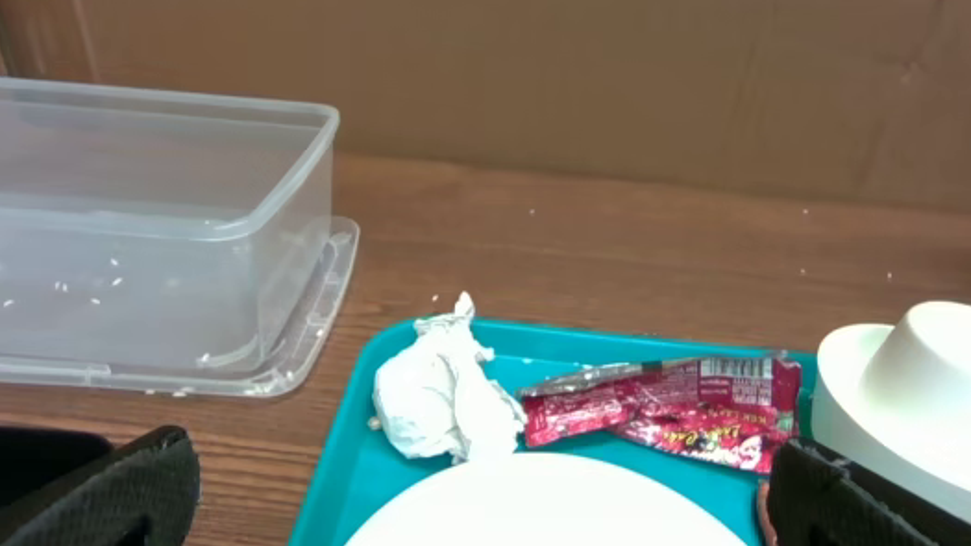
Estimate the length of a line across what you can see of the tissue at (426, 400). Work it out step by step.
Physical size ≈ 5.4 cm
Edge pixels: (381, 422), (484, 374)
Apparent size = √((484 − 381)² + (422 − 374)²) = 114 px
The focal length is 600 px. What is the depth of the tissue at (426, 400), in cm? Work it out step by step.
Depth = focal length × physical size ÷ apparent size = 600 × 5.4 ÷ 114 = 28.4 cm
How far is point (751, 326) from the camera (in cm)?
41.2
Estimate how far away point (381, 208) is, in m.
0.519
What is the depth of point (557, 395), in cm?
31.3
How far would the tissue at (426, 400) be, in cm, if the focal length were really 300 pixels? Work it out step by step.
Depth = focal length × physical size ÷ apparent size = 300 × 5.4 ÷ 114 = 14.2 cm
